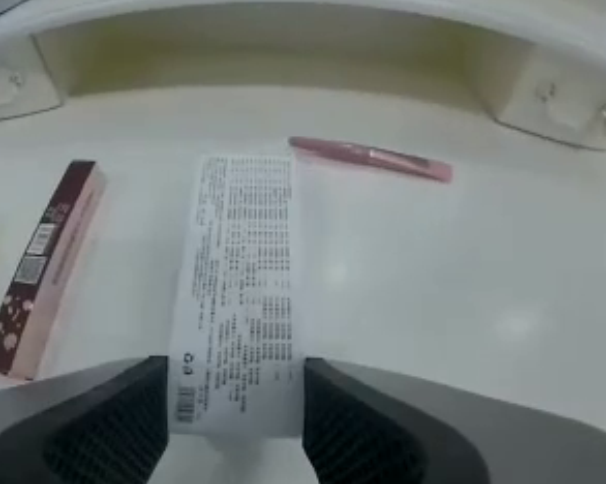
Q: What's the camera's distance to the white carton? Roughly is fine. Tell me briefly.
A: I'd estimate 11 centimetres.
Q: What's the camera's distance to the pink stick? Roughly is fine. Tell me briefly.
A: Somewhere near 20 centimetres.
Q: Point to the brown box.
A: [42, 265]
